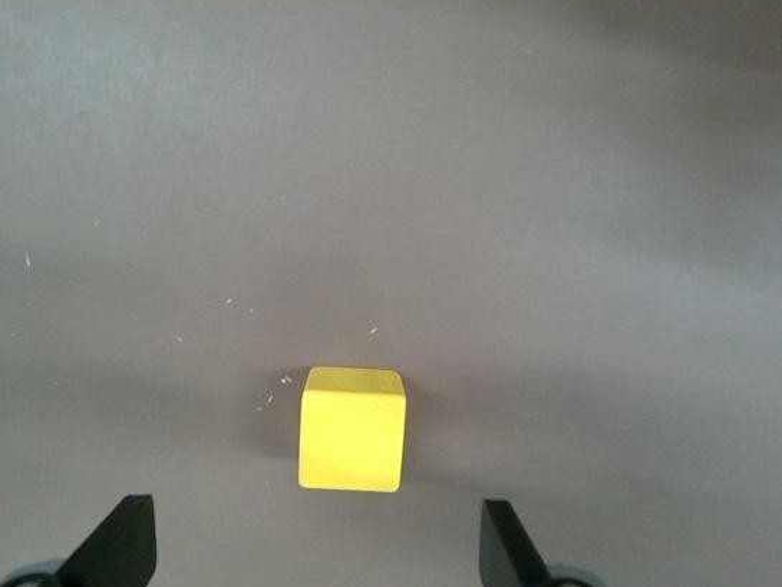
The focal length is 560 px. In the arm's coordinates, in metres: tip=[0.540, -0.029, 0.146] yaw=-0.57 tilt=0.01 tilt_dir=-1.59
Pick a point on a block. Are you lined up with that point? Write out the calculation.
Block: pixel (353, 426)
Going straight down, the gripper lands at: (333, 413)
Gap right in the picture ~ 0.009 m
Gap up in the picture ~ -0.007 m
Picture right, in the arm's axes = (cos(yaw), sin(yaw)) = (cos(-0.57), sin(-0.57)) = (0.842, -0.540)
Picture up, in the arm's axes = (-sin(yaw), cos(yaw)) = (0.540, 0.842)
Move = gap right * picture right + gap up * picture up = 0.009 * (0.842, -0.540) + (-0.007) * (0.540, 0.842) = (0.004, -0.011) m
New position = tip + move = (0.540, -0.029) + (0.004, -0.011) = (0.544, -0.040) m
Length of the move = sqrt(0.004**2 + (-0.011)**2) = 0.012 m
Lined up (within 0.02 m)? 0.012 < 0.02, so yes
